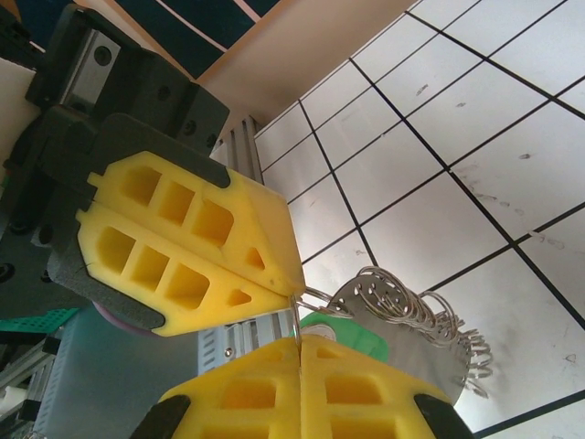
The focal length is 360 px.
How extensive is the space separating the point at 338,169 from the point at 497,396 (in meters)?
0.281

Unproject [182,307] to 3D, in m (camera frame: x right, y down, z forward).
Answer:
(-0.030, 0.023, 0.100)

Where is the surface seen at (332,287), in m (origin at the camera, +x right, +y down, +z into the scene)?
(0.038, 0.062, 0.347)

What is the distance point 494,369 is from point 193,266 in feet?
0.724

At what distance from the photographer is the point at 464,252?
0.282m

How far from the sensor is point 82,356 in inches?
23.38

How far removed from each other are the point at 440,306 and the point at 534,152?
14.8 centimetres

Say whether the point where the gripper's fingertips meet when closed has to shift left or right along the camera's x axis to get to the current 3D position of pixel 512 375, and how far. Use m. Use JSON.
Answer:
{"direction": "right", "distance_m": 0.135}

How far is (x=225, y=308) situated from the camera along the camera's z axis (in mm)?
99

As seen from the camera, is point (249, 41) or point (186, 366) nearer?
point (186, 366)

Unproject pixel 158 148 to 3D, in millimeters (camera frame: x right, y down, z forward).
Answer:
(-37, -20, 99)

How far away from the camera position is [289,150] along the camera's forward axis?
20.60 inches

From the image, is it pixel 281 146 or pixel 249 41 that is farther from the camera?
pixel 249 41

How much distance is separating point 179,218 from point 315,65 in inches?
22.91

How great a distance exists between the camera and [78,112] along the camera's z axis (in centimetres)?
11.0

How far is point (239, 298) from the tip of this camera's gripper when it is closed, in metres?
0.023

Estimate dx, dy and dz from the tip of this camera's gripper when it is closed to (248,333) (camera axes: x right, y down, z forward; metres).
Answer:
(-0.049, 0.082, 0.290)

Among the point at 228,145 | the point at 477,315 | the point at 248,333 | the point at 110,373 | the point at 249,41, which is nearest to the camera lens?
the point at 477,315

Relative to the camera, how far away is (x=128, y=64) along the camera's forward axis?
127 mm

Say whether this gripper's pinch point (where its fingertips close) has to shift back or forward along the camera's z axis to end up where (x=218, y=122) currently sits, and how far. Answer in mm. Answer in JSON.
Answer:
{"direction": "forward", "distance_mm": 65}

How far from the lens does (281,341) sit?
86 millimetres

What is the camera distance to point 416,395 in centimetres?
6.2

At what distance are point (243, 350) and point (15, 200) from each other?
30.7 cm

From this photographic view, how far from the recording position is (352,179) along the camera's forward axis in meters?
0.409

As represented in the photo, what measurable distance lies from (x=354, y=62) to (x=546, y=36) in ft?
0.843

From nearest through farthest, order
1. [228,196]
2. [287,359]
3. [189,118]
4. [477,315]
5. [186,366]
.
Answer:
[287,359] < [228,196] < [189,118] < [477,315] < [186,366]
